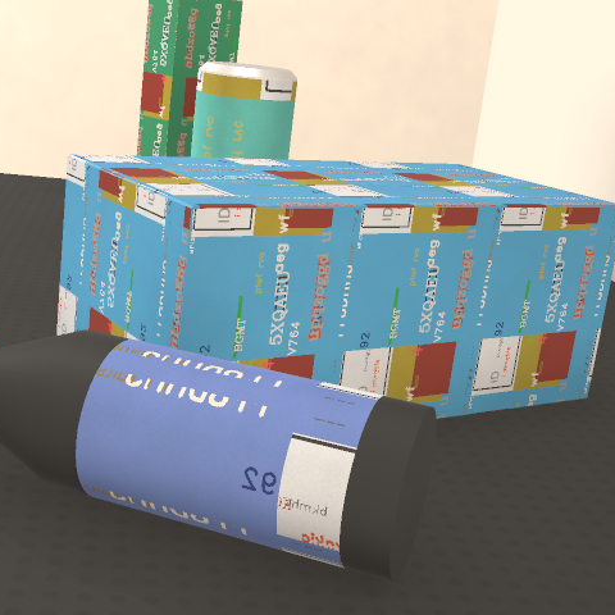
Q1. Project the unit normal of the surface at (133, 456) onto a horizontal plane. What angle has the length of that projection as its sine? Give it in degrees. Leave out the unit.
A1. 88

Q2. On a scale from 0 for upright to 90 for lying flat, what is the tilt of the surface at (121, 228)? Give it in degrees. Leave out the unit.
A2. 0

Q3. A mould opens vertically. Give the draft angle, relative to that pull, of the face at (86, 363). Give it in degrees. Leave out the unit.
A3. 57

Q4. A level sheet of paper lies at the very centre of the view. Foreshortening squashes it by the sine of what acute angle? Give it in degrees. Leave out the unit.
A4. 15

